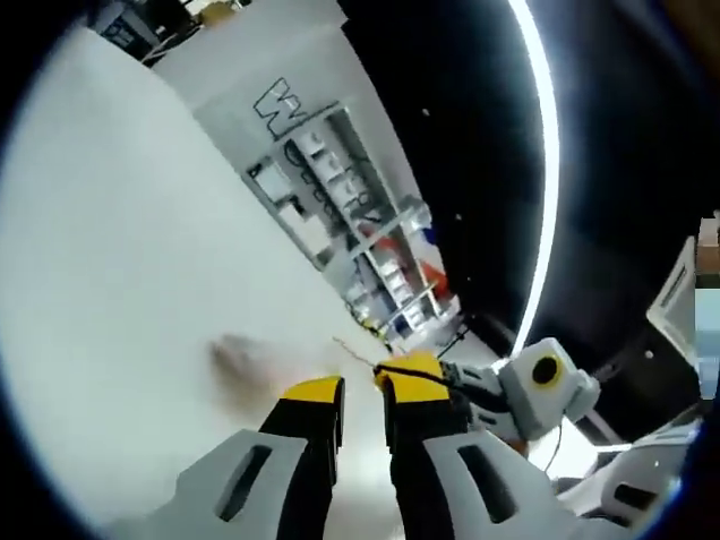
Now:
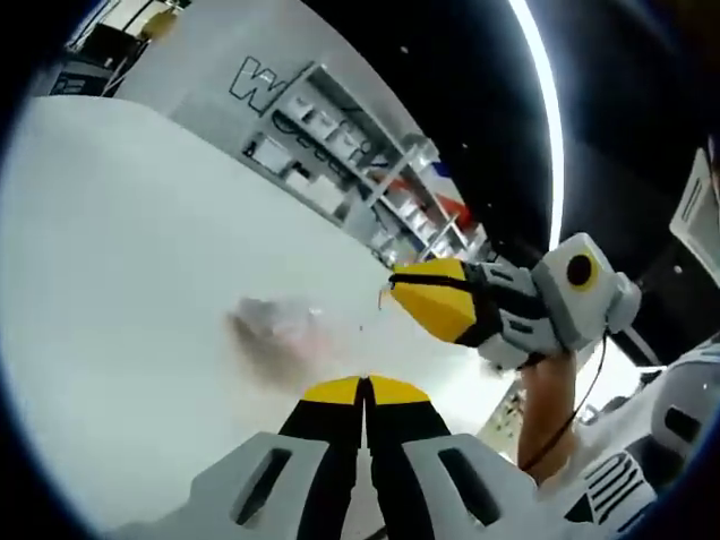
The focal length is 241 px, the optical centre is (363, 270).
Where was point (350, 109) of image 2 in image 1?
[358, 157]
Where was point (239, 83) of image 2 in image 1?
[265, 101]
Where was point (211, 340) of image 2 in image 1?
[192, 367]
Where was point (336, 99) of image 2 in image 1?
[348, 144]
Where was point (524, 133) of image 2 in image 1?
[518, 213]
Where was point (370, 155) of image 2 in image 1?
[366, 208]
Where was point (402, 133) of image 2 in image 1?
[401, 192]
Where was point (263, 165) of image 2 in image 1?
[262, 190]
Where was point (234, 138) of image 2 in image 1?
[244, 156]
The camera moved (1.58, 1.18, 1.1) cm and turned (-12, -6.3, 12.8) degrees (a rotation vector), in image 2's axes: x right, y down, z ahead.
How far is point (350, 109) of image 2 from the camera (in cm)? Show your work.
Match in image 1: (358, 157)
Lens distortion: too large to triangulate
Depth ~ 231.8 cm
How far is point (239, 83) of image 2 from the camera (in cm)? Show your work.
Match in image 1: (265, 101)
Lens distortion: too large to triangulate
Depth ~ 169.1 cm
